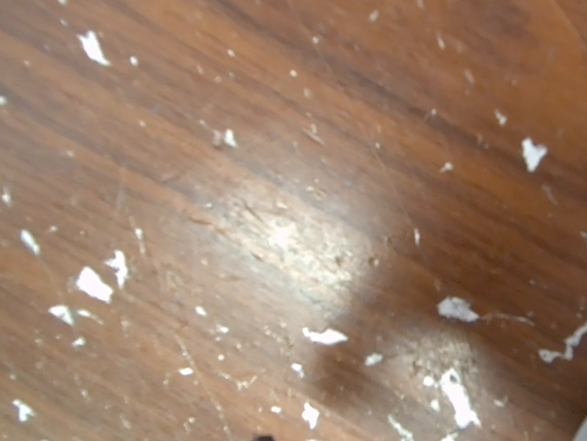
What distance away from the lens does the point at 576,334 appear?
0.08 metres

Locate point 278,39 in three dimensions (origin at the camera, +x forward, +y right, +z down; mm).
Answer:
(88, -2, -34)

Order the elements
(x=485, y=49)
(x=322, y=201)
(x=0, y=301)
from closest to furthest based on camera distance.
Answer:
1. (x=485, y=49)
2. (x=322, y=201)
3. (x=0, y=301)

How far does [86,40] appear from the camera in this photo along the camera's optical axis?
0.11 m

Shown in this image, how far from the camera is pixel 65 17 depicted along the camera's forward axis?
108 mm

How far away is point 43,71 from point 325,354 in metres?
0.09

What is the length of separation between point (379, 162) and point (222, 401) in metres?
0.08

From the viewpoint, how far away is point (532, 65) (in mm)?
68

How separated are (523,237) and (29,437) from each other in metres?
0.17

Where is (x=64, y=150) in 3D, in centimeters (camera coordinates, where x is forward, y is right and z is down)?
(12.0, -5.2, -1.6)

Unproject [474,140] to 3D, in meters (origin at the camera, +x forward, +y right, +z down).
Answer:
(0.076, 0.036, -0.015)

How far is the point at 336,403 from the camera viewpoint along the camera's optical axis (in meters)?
0.11

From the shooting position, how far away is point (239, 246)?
0.350ft

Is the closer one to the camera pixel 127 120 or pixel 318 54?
pixel 318 54

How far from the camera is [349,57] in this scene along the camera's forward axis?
0.08m

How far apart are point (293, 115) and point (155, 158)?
0.120 feet

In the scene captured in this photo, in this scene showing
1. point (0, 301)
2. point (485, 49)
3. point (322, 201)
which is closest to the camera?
point (485, 49)

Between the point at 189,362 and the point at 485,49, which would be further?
the point at 189,362

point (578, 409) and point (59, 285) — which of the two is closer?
point (578, 409)

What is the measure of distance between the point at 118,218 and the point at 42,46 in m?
0.04

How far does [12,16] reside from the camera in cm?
11.4

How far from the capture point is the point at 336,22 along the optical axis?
8.2 centimetres
